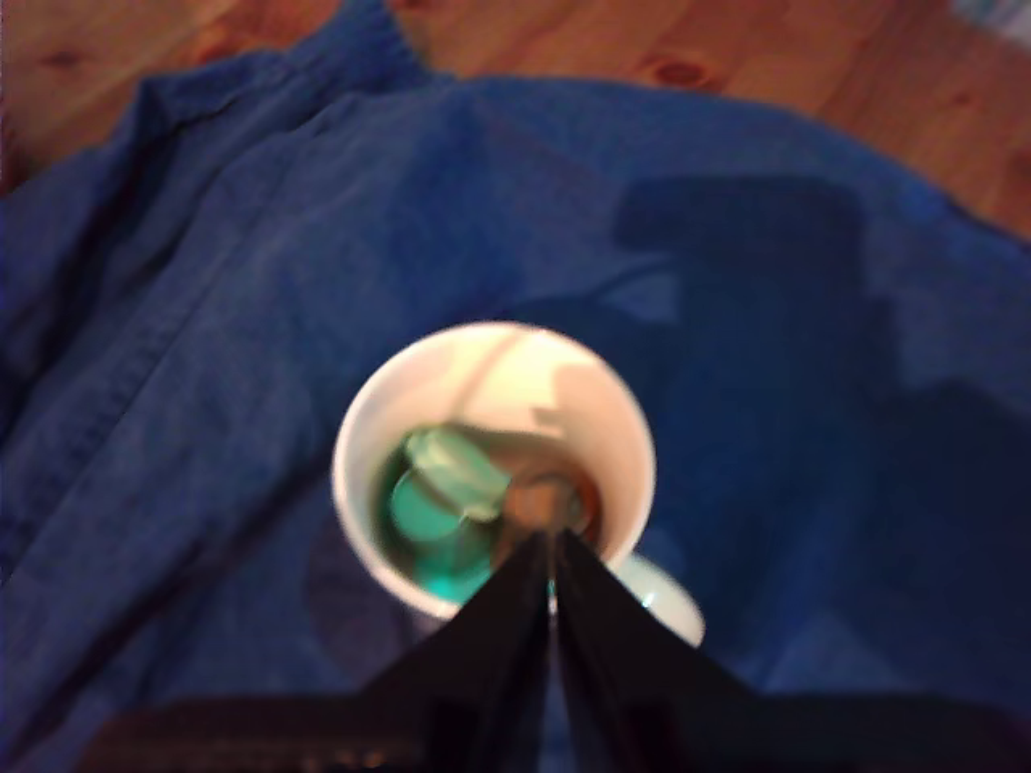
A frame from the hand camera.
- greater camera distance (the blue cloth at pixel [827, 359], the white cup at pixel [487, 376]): the blue cloth
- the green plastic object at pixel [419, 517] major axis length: 2.0 cm
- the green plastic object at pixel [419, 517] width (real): 1.4 cm
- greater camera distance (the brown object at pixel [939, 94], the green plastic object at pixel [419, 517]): the brown object
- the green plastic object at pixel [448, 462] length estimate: 3.4 cm
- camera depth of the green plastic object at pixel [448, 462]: 20.7 cm
